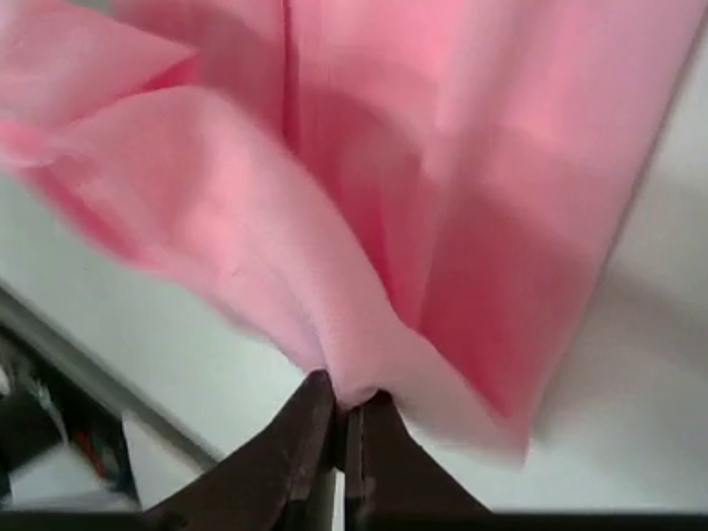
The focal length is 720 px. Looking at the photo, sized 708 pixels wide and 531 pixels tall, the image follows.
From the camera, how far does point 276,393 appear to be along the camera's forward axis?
358 mm

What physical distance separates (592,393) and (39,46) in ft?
0.637

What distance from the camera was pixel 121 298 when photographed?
17.22 inches

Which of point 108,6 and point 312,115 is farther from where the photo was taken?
point 108,6

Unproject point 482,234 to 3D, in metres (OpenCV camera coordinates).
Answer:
(0.039, -0.009, 0.217)

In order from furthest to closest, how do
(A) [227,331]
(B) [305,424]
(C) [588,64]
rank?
(A) [227,331]
(C) [588,64]
(B) [305,424]

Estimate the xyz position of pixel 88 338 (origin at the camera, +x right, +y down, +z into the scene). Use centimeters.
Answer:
(-18.6, 5.2, 50.3)

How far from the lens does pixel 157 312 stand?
0.411 m

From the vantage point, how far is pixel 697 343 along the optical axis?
191 millimetres

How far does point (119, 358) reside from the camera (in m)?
0.482

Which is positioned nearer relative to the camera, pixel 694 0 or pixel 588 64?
pixel 694 0

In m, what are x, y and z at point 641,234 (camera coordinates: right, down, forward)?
(0.077, -0.008, 0.189)

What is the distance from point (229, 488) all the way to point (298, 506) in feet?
0.033

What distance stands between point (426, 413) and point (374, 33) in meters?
0.123

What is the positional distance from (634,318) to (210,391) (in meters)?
0.270

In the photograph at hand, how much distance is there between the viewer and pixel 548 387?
234mm

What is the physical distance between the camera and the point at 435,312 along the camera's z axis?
0.772ft

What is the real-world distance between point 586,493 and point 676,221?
11.0cm

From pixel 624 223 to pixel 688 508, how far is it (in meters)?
0.096

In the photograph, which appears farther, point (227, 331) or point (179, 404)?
point (179, 404)

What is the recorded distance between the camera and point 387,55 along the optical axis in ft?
0.715

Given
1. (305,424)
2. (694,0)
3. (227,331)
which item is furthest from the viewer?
(227,331)

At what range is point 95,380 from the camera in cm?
51.6
